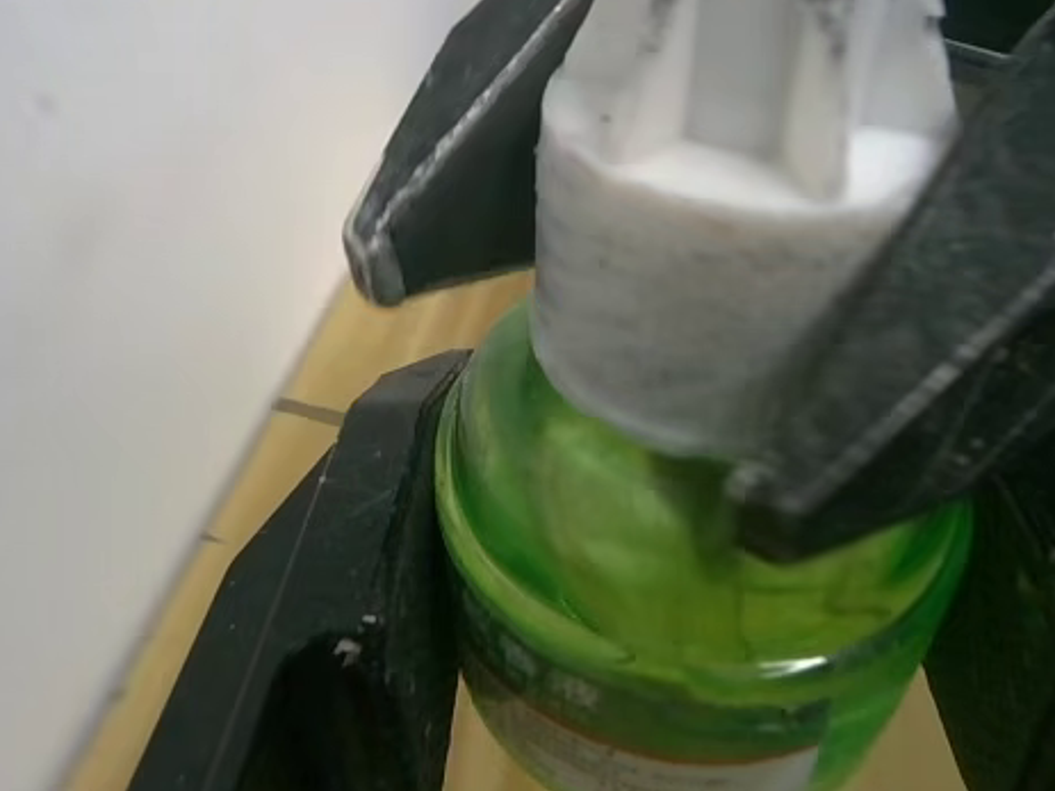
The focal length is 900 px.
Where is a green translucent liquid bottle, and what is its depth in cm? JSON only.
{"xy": [668, 653], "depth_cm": 5.8}
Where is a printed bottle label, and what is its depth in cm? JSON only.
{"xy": [655, 764], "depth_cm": 6.3}
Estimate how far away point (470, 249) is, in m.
0.068
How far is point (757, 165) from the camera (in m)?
0.052
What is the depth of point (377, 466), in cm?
6.7
